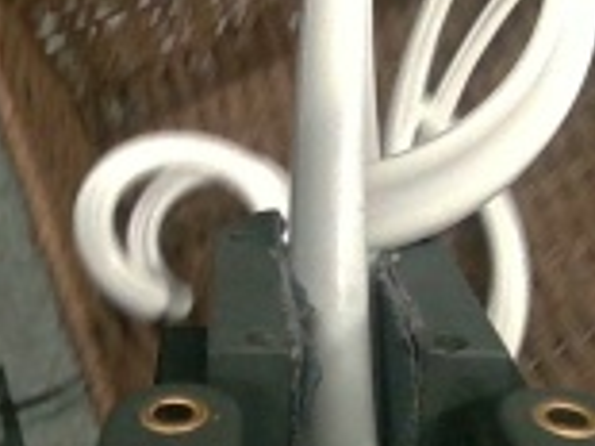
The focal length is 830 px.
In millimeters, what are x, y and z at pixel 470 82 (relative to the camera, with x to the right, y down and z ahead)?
(66, -54, 327)

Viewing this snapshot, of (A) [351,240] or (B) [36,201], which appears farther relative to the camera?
(B) [36,201]

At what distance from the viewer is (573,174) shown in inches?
12.05

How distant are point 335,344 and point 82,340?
0.094m

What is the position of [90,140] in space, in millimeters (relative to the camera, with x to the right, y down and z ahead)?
(-83, -33, 328)

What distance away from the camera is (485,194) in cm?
12.1

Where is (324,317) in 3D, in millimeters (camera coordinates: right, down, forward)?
(3, 11, 97)

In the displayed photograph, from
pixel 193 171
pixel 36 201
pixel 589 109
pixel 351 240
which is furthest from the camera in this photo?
pixel 589 109

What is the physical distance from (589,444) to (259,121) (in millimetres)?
271

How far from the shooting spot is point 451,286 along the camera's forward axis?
0.310 feet

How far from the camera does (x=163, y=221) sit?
31.4 centimetres

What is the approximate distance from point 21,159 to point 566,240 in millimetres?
188

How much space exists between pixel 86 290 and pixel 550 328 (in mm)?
160

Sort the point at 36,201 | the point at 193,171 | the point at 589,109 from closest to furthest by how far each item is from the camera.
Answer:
the point at 36,201, the point at 193,171, the point at 589,109

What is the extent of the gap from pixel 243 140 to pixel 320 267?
23.1cm

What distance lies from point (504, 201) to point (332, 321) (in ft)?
0.691

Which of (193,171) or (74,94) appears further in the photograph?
(74,94)

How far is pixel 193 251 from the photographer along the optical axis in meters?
0.310

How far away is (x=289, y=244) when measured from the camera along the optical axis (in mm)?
108

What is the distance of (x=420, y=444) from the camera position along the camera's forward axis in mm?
80

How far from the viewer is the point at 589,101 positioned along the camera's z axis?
0.318 meters

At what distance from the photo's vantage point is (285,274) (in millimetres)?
100

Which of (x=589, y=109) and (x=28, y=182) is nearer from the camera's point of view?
(x=28, y=182)
